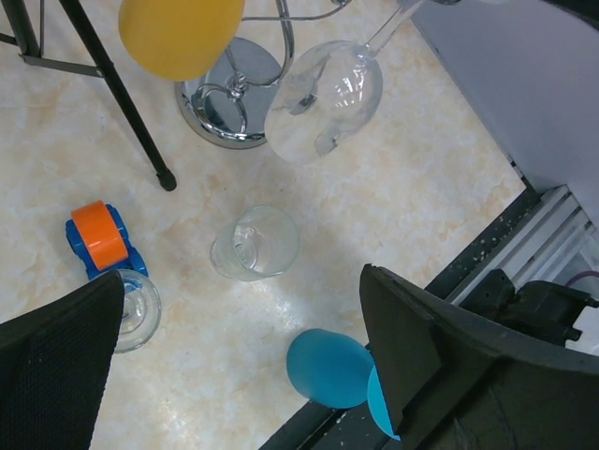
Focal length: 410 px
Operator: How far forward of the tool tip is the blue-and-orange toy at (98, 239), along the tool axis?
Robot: 0.15 m
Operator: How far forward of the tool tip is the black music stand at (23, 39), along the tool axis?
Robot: 0.32 m
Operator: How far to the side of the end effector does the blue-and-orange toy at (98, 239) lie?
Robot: 0.14 m to the left
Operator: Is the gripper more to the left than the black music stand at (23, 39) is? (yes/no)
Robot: no
